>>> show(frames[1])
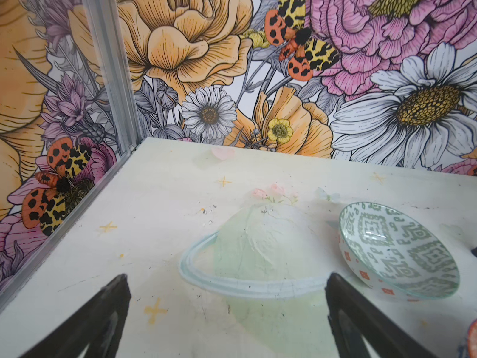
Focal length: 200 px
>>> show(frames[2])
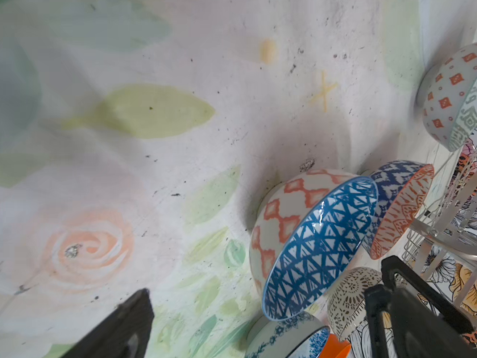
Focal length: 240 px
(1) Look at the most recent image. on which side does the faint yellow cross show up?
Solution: right
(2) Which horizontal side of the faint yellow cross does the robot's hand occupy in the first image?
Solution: right
